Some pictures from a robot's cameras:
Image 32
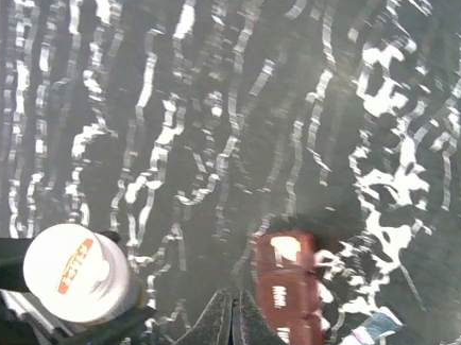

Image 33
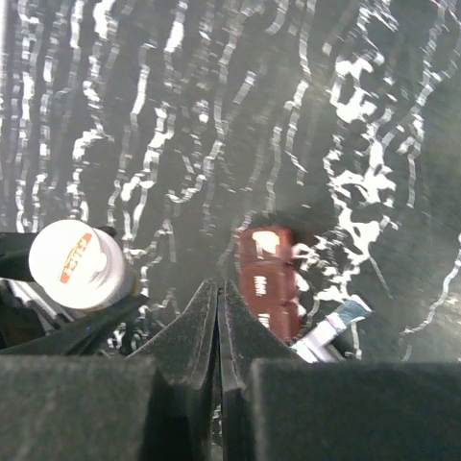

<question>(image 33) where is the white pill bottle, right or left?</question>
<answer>Left</answer>
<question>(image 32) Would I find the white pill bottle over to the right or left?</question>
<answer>Left</answer>
